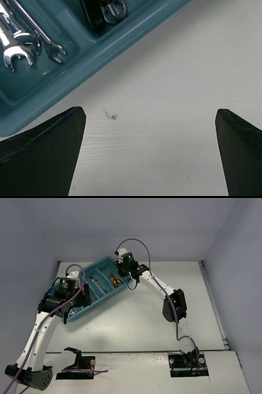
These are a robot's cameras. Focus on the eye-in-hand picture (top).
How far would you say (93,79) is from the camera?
1.230 feet

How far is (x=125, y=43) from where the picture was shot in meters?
0.276

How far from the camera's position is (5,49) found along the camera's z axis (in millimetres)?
347

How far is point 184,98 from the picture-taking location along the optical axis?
1.253 feet

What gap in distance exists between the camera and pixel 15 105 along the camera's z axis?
31.0cm

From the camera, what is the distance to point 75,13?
312 millimetres

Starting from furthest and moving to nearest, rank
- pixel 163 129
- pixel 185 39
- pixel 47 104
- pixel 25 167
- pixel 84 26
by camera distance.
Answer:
pixel 163 129, pixel 185 39, pixel 84 26, pixel 47 104, pixel 25 167

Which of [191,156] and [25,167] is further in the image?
[191,156]

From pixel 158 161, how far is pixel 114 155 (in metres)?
0.065

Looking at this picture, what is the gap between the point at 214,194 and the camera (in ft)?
1.351

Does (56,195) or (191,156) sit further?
(191,156)

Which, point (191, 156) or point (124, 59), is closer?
point (124, 59)

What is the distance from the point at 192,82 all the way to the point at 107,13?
0.486 feet

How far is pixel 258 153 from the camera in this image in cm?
8.5

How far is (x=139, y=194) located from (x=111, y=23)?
0.248 metres

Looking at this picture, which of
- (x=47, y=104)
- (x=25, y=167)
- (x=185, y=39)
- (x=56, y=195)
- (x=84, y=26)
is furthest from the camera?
(x=185, y=39)

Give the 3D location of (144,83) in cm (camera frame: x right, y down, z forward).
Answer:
(1.9, -2.0, 37.7)

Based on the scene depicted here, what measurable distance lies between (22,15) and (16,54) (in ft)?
0.158

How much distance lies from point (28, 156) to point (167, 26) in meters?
0.306

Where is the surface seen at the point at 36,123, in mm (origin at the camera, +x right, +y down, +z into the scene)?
(-126, 34, 386)

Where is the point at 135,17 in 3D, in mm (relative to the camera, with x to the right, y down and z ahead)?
(5, -84, 281)

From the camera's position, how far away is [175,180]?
0.406m

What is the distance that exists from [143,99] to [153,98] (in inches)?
0.54
